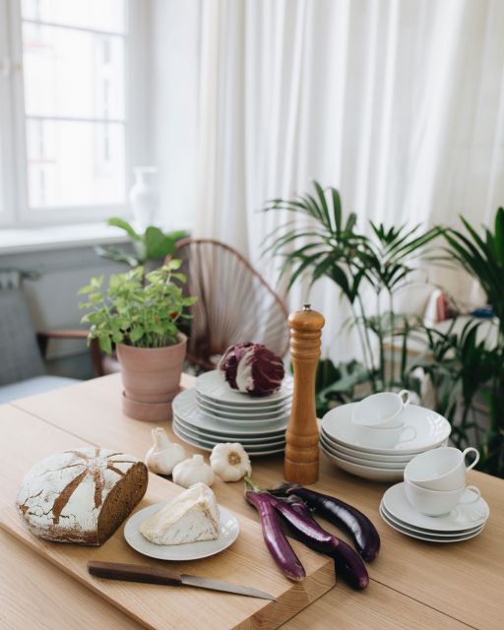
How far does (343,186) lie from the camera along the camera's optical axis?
292 centimetres

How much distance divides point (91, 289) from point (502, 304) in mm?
1079

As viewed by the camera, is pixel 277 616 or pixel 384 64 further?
pixel 384 64

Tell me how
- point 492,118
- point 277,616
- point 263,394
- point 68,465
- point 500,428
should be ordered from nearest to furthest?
point 277,616 → point 68,465 → point 263,394 → point 500,428 → point 492,118

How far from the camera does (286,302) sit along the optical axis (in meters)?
3.16

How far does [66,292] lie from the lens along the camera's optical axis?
10.3ft

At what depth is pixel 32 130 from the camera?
3.23 meters

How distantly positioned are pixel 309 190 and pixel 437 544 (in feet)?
6.95

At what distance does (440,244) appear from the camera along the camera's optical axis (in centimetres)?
277

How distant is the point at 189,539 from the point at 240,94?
8.46 ft

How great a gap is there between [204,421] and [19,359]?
1.50 metres

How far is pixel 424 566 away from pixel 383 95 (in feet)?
6.87

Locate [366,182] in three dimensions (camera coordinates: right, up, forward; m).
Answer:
(0.44, 0.51, 2.83)

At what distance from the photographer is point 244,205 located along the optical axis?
336 cm

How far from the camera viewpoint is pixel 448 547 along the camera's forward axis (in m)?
1.11

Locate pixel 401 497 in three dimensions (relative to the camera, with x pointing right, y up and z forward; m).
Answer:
(0.24, -0.30, 1.19)

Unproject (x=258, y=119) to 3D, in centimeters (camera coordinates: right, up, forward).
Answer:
(3, 86, 321)

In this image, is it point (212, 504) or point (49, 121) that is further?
point (49, 121)

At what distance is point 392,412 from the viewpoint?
1323mm

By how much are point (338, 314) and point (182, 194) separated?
111cm

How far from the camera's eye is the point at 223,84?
3.26 m

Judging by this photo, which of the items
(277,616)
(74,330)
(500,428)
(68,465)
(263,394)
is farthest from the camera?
(74,330)

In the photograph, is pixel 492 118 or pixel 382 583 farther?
pixel 492 118
